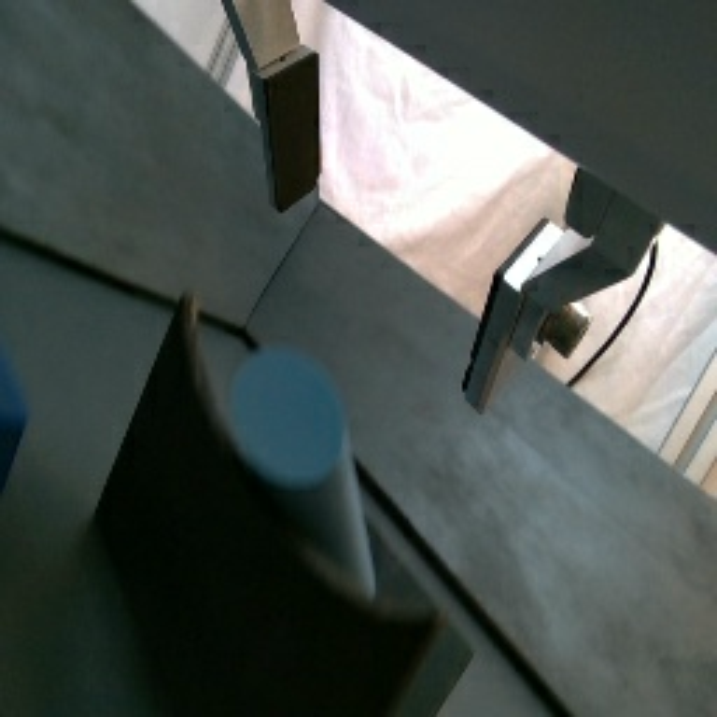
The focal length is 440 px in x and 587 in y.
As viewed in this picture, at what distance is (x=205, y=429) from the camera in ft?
0.462

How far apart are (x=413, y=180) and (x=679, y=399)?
1.275ft

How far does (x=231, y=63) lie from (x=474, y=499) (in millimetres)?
853

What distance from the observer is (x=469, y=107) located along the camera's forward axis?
24.31 inches

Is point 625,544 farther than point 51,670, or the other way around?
point 625,544

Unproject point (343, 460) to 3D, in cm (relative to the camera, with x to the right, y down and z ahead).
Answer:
(-0.2, 2.1, 12.2)

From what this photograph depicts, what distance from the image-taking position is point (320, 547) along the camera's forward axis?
137mm

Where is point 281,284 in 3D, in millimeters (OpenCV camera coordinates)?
(-79, -66, 503)

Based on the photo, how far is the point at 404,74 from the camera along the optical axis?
2.260 feet

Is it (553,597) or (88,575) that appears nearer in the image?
(88,575)

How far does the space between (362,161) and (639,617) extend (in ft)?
1.878

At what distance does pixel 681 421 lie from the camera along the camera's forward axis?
413 millimetres

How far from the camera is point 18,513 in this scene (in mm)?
148

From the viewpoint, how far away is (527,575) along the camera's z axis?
0.313 m

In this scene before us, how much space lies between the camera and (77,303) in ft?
0.960

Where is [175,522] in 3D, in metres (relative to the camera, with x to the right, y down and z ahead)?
(-0.057, 0.040, 0.143)

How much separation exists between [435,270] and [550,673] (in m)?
0.395

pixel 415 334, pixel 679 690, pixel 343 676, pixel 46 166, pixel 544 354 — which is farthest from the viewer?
pixel 544 354

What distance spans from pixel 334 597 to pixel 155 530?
0.074 metres

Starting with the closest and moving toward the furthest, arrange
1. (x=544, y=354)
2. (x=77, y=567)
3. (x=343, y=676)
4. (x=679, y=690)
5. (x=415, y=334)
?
(x=343, y=676), (x=77, y=567), (x=679, y=690), (x=415, y=334), (x=544, y=354)

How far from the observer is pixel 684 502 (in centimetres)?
34.6

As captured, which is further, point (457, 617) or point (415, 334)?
point (415, 334)

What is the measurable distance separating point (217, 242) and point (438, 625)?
40.2 cm
